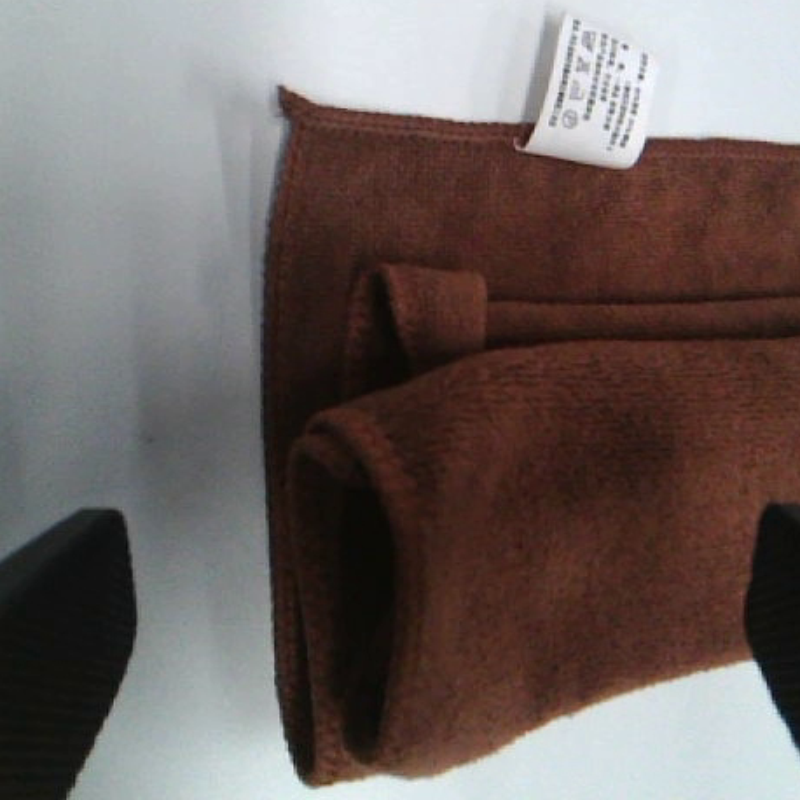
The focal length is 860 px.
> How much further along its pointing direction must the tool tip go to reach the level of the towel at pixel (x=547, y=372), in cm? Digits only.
3.7
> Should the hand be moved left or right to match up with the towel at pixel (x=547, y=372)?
right
